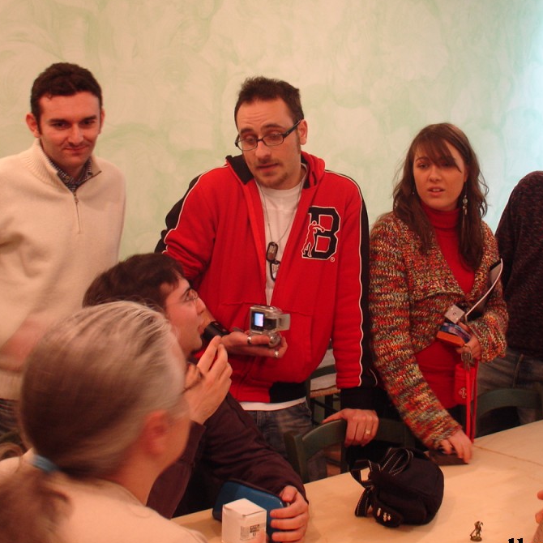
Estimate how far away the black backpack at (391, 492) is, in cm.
193.8
